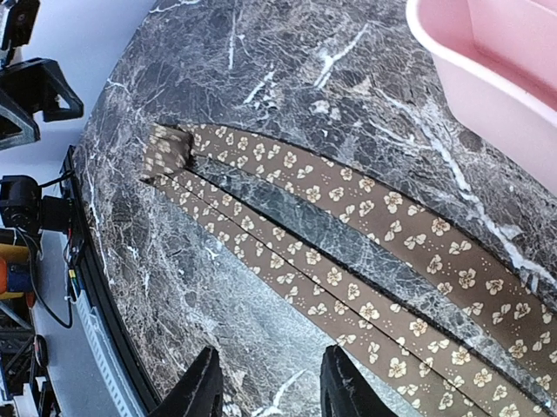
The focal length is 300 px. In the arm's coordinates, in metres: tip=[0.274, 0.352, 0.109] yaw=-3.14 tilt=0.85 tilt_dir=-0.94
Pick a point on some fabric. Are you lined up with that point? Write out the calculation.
Fabric: pixel (432, 371)
Where the gripper would land if lowered straight down: (358, 318)
Offset right in the image: about 0.047 m
Offset up in the image: about -0.033 m
Image right, in the arm's axes = (cos(yaw), sin(yaw)) = (cos(-3.14), sin(-3.14)) = (-1.000, -0.002)
Image up, in the arm's axes = (-sin(yaw), cos(yaw)) = (0.002, -1.000)
Move = offset right * image right + offset up * image up = 0.047 * (-1.000, -0.002) + (-0.033) * (0.002, -1.000) = (-0.047, 0.033) m
Target = tip + move = (0.274, 0.352) + (-0.047, 0.033) = (0.227, 0.385) m
Length of the move = sqrt((-0.047)^2 + 0.033^2) = 0.057 m
Lined up (within 0.02 m)? 0.057 >= 0.02, so no
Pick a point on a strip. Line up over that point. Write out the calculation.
Strip: pixel (466, 274)
Where the gripper would land if lowered straight down: (358, 318)
Offset right in the image: about 0.067 m
Offset up in the image: about 0.025 m
Image right, in the arm's axes = (cos(yaw), sin(yaw)) = (cos(-3.14), sin(-3.14)) = (-1.000, -0.002)
Image up, in the arm's axes = (-sin(yaw), cos(yaw)) = (0.002, -1.000)
Move = offset right * image right + offset up * image up = 0.067 * (-1.000, -0.002) + 0.025 * (0.002, -1.000) = (-0.067, -0.025) m
Target = tip + move = (0.274, 0.352) + (-0.067, -0.025) = (0.207, 0.327) m
Length of the move = sqrt((-0.067)^2 + (-0.025)^2) = 0.072 m
Lined up before the move (within 0.02 m)? 0.072 >= 0.02, so no
